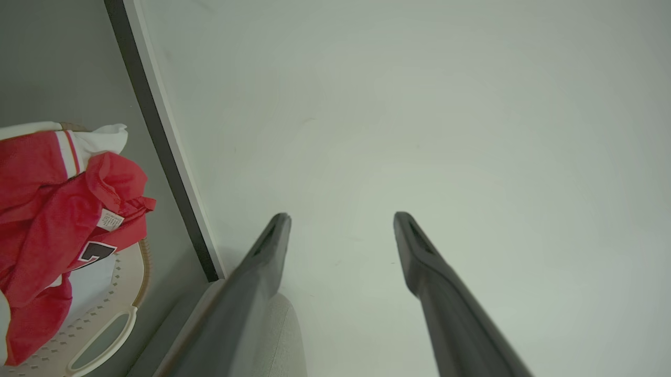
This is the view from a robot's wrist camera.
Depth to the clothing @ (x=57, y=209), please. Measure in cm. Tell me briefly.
Depth: 28.8 cm.
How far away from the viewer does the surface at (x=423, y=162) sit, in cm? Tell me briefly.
57.6 cm.
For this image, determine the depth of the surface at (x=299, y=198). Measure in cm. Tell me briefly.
It's roughly 66.0 cm from the lens.
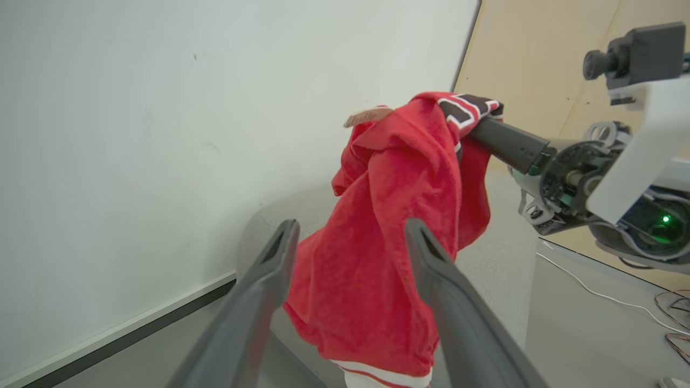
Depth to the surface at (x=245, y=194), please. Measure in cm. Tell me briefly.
Depth: 68.1 cm.
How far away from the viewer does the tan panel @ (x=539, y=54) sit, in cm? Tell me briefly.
107.5 cm.
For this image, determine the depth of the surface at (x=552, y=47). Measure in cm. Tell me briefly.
It's roughly 104.1 cm from the lens.
